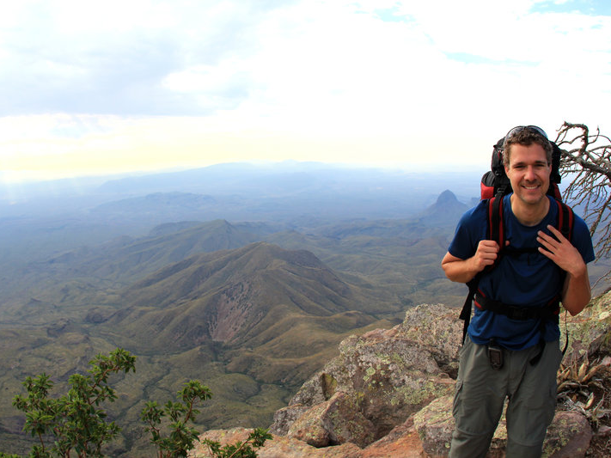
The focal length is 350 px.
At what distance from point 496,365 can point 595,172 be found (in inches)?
247

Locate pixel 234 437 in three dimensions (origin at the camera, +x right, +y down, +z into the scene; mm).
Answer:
(-1725, 5073, 8566)

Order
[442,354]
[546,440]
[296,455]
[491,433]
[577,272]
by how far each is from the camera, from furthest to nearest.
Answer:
[442,354] → [296,455] → [546,440] → [491,433] → [577,272]

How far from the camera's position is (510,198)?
14.1 feet

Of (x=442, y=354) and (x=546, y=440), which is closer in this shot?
(x=546, y=440)

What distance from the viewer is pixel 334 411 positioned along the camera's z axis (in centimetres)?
936

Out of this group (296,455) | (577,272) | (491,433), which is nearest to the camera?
(577,272)

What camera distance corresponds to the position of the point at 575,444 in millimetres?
5408

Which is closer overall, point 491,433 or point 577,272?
point 577,272

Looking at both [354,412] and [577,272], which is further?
[354,412]

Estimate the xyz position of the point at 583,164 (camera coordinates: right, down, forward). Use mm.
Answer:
(6141, -1418, 7720)

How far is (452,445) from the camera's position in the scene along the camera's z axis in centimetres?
481

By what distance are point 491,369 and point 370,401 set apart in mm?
6183

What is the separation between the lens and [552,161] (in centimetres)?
426

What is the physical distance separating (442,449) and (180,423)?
4.44m

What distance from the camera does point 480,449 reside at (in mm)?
4628

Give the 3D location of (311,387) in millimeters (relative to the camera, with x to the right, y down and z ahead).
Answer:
(218, 5482, 12138)

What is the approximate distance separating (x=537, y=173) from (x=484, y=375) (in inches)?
101

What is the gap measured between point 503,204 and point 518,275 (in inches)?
33.8

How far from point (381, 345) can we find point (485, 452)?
6.58 meters

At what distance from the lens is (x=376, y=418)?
9.41m

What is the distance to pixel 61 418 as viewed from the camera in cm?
605

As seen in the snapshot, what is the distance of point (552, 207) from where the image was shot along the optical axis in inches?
163
